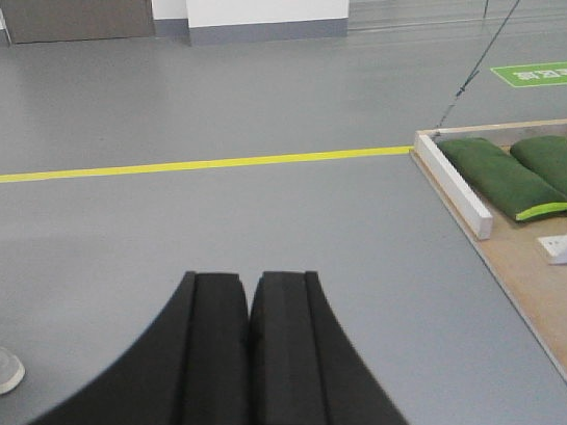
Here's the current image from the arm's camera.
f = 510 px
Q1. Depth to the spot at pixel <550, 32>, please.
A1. 296.9 centimeters

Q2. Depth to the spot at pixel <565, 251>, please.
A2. 138.2 centimeters

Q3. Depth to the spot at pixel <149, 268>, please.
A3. 142.7 centimeters

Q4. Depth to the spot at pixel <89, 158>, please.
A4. 193.5 centimeters

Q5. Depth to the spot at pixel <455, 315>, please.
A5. 128.7 centimeters

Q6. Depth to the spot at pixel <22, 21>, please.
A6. 303.0 centimeters

